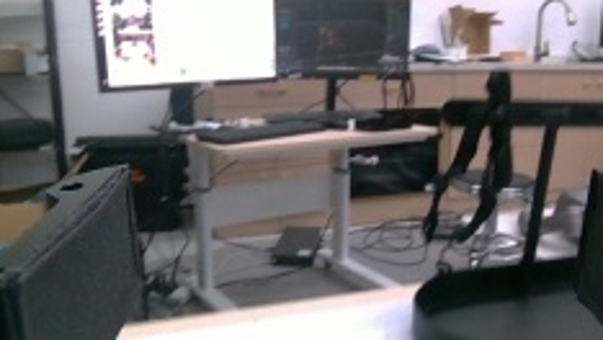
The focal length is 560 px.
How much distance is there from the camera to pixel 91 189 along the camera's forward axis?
8.7 cm

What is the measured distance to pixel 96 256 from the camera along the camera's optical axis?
0.082 metres

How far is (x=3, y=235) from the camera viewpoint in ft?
7.332

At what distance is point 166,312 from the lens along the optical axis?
1929 mm

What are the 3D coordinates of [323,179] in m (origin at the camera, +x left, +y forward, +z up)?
(-0.084, 2.175, -0.035)

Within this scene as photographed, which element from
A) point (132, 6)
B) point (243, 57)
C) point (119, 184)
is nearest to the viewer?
point (119, 184)

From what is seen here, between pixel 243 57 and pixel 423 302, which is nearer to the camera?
pixel 423 302

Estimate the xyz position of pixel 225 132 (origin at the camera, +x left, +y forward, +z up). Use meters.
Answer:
(0.230, 1.690, 0.112)

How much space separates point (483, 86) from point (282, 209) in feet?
4.892

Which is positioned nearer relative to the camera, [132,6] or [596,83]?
[132,6]

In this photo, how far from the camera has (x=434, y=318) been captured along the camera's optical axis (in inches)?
19.86

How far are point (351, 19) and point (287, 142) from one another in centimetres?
70.0

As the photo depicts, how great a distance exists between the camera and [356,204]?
296.9 centimetres

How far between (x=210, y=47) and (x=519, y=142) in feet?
6.550

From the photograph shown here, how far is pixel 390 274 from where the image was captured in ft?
7.616

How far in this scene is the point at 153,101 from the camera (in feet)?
10.003

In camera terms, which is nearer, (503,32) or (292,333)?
(292,333)

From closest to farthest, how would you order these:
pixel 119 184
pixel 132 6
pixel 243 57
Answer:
pixel 119 184 → pixel 132 6 → pixel 243 57

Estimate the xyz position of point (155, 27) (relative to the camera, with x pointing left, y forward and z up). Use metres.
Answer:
(0.438, 1.680, 0.429)

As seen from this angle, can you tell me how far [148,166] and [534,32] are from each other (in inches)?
102.79

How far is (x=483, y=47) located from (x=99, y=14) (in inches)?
101.01

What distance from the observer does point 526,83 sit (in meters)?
3.188

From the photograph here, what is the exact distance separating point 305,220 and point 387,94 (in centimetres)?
77.5
